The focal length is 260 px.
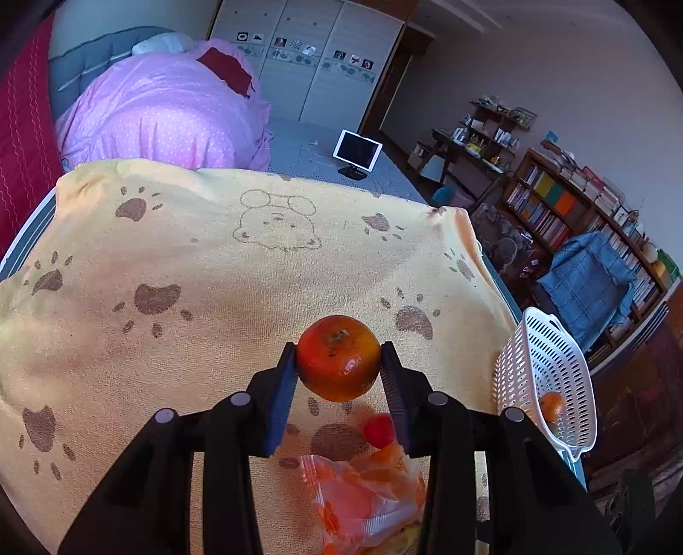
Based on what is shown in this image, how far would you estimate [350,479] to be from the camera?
111 millimetres

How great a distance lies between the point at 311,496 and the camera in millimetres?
111

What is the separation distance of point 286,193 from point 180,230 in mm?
151

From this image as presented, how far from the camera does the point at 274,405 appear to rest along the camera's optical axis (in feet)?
0.26

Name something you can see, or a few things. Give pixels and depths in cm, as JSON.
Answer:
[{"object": "towel", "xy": [214, 273], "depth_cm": 21.6}]

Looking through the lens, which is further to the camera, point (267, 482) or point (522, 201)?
point (522, 201)

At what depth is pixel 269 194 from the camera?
1.049 feet

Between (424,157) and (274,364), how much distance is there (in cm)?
349.6

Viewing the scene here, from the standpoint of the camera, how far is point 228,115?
762mm

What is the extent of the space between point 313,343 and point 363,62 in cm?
381.9

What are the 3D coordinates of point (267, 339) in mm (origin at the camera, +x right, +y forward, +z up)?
(-55, 194, -44)

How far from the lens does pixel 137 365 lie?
5.39 inches

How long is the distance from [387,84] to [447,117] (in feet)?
7.36

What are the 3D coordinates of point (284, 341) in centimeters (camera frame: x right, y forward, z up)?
(-4.2, 19.8, -4.7)

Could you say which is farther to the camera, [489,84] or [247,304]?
[489,84]

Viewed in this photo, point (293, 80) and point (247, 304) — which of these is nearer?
point (247, 304)

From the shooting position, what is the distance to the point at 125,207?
0.22m

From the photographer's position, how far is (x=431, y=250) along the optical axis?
35.8 centimetres
